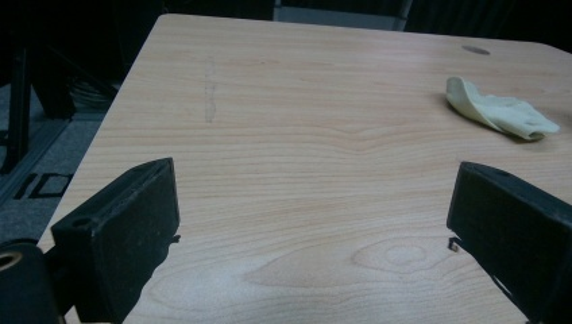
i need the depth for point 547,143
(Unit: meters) Estimated at 0.284 m.
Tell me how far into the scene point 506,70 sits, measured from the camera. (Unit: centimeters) 45.7 cm or so.
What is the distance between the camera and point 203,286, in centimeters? Its depth is about 13.6 cm.
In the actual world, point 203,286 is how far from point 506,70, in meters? Close to 0.540 m.
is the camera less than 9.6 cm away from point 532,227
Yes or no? yes
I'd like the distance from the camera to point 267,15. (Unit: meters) Point 267,15 sits about 1.413 m away.
